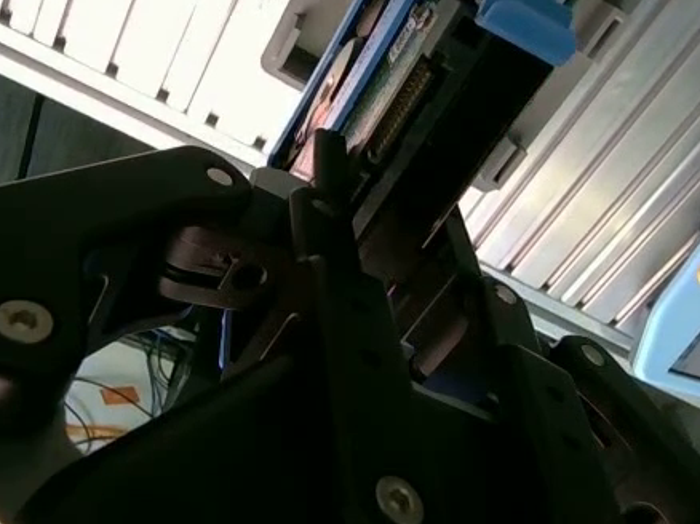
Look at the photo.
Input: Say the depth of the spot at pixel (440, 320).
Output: 12.6 cm from the camera.
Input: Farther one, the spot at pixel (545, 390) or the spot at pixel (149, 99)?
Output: It's the spot at pixel (149, 99).
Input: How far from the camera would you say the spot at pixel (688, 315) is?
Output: About 52.7 cm from the camera.
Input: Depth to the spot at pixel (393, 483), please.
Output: That's 6.9 cm.
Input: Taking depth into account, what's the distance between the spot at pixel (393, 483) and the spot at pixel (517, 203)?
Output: Roughly 47.0 cm in a straight line.
